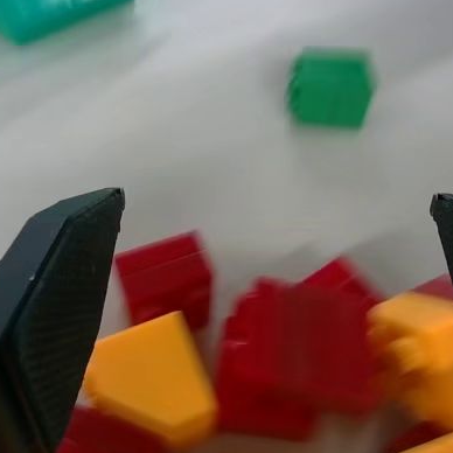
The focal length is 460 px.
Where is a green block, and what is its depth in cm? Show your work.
Pixel: (330, 89)
Endpoints: (288, 84), (373, 91)
Size in pixels = √((373 - 288)² + (91 - 84)²) = 85 px
Actual size ≈ 4.4 cm
Distance = focal length · actual size / size in pixels = 460 · 4.4 / 85 = 23.8 cm
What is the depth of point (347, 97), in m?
0.235
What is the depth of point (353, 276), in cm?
16.8
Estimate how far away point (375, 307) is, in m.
0.153
